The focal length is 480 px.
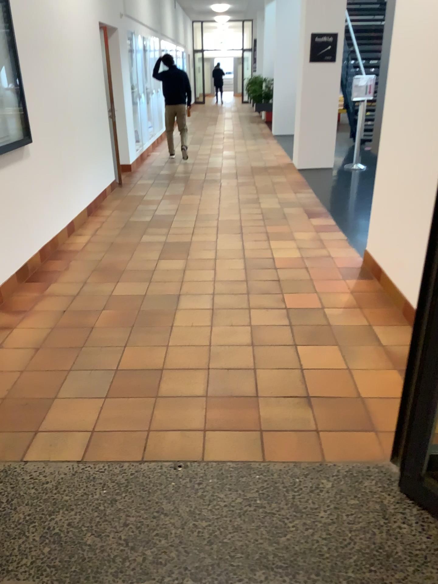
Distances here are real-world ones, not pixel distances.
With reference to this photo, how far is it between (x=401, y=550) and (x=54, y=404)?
1.62 metres

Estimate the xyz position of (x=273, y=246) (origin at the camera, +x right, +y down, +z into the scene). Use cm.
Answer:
(51, -36, 445)

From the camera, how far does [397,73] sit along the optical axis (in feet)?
10.9

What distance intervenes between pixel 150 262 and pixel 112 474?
242cm

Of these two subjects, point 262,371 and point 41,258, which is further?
point 41,258

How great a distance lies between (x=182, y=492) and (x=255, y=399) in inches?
25.5

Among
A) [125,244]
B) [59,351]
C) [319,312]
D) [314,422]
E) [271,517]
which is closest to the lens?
[271,517]

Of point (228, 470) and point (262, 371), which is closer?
point (228, 470)

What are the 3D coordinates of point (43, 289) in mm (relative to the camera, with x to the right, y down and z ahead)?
(-1317, 31, 3648)

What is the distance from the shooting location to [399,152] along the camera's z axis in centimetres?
325

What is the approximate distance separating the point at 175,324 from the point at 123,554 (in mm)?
1617

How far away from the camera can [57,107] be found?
452cm

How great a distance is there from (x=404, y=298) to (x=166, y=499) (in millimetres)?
2058

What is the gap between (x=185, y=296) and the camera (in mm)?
3484

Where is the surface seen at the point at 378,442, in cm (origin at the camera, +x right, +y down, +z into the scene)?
(69, 67, 208)

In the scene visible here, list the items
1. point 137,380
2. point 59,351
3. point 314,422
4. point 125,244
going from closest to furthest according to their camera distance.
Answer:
1. point 314,422
2. point 137,380
3. point 59,351
4. point 125,244

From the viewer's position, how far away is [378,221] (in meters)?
3.68

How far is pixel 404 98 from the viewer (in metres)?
3.18

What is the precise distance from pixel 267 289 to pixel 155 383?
1.36 m

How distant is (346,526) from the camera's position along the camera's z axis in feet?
5.58

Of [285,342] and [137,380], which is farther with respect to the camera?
[285,342]

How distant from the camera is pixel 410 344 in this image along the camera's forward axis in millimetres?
1778

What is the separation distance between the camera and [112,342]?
9.53 feet
